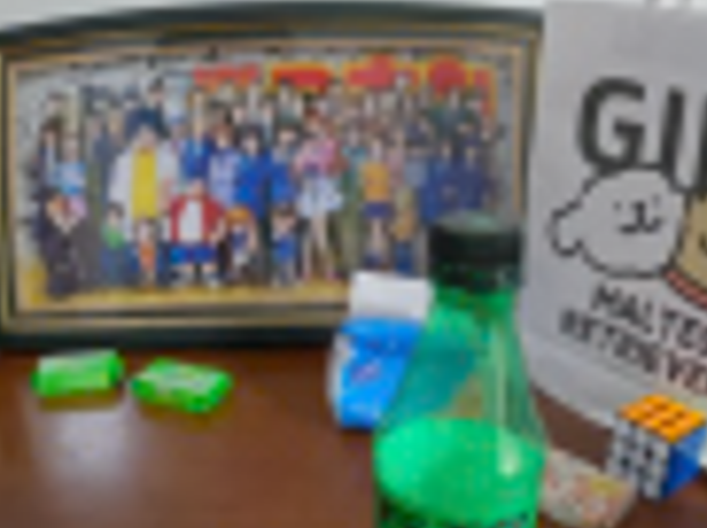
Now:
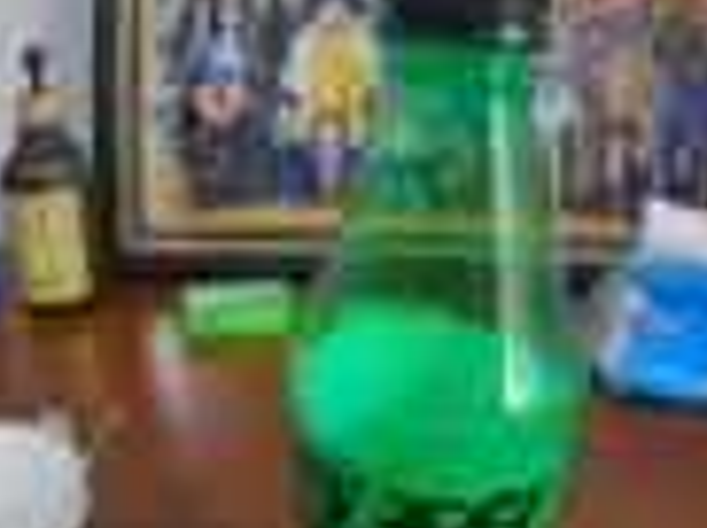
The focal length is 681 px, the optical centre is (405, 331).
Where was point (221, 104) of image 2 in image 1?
[67, 215]
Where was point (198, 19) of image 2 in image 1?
[48, 148]
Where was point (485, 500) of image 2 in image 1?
moved
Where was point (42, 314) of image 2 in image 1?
out of view
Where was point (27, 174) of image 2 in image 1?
out of view
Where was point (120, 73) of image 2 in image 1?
out of view
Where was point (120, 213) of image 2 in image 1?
out of view
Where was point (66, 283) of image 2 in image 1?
out of view
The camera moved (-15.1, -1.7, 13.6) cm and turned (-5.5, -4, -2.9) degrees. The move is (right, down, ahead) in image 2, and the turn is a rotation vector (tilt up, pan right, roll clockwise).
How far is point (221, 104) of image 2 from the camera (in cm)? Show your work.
Match in image 1: (67, 215)
Lens distortion: too large to triangulate
Depth by eye: about 51.2 cm
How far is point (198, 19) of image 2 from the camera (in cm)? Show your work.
Match in image 1: (48, 148)
Lens distortion: too large to triangulate
Depth by eye: about 49.0 cm
